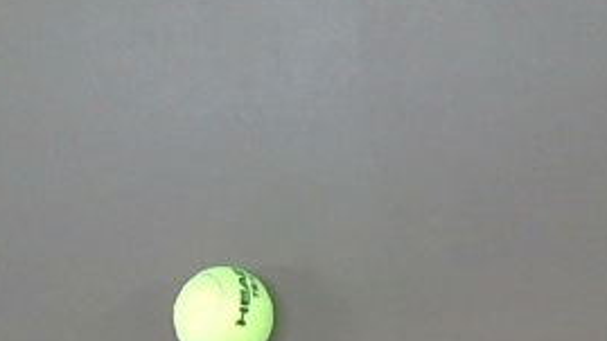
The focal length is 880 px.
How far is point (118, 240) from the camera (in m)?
0.61
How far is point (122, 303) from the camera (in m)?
0.62
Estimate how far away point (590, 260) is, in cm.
60.7
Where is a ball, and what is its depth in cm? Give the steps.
Position in the image: (224, 317)
Opposite edges: (172, 317), (274, 317)
Span in the image = 274 - 172 = 102 px
Physical span ~ 6.6 cm
Depth = focal length * physical span / span in the image = 880 * 6.6 / 102 = 56.9 cm
